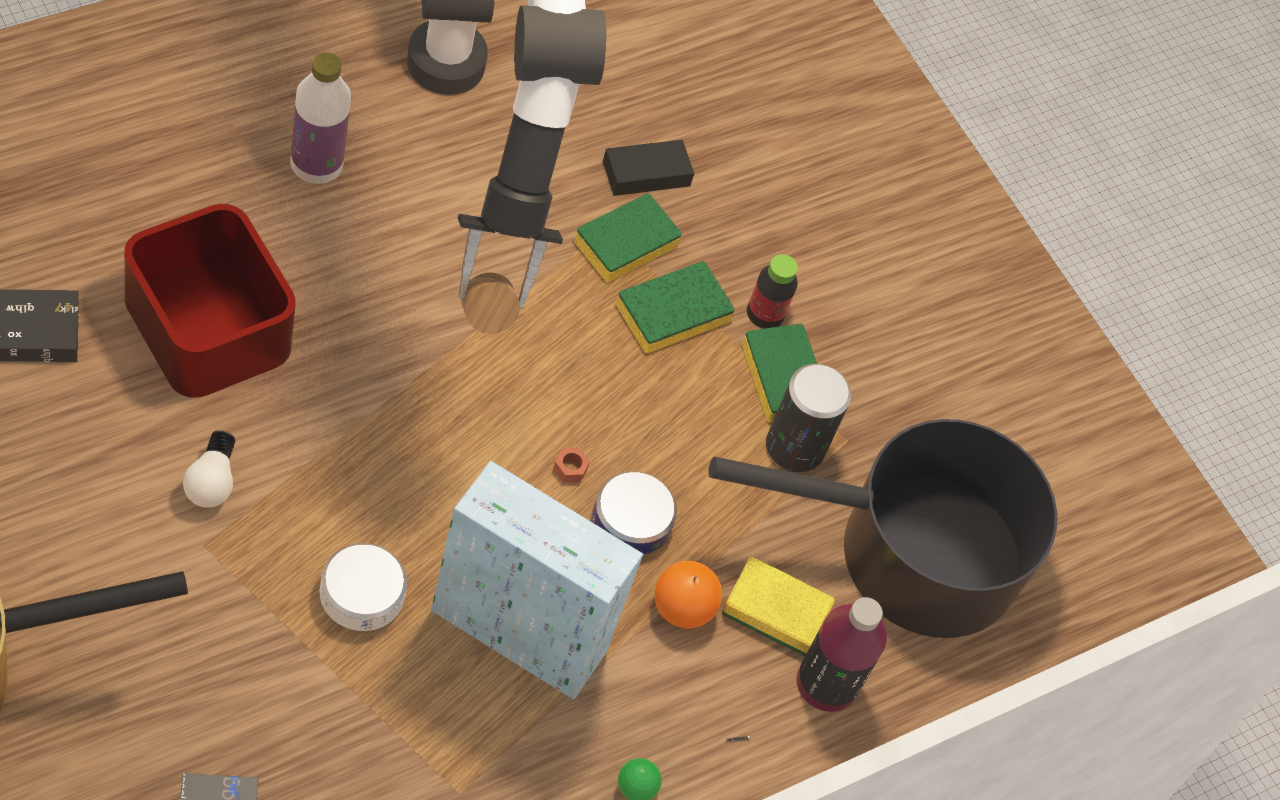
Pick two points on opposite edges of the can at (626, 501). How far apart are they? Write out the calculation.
Real span ~ 8.4 cm
Endpoints: (602, 486), (671, 529)
Span in pixels = sqrt((671 - 602)**2 + (529 - 486)**2) = 81 px
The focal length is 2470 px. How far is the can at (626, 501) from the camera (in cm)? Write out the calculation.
Distance from the camera = focal length * real span / span in pixels = 2470 * 8.4 / 81 = 256.1 cm
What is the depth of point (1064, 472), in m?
2.70
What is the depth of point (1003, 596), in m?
2.50
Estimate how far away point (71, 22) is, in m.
2.79
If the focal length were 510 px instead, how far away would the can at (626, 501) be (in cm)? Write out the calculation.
Distance from the camera = focal length * real span / span in pixels = 510 * 8.4 / 81 = 52.9 cm
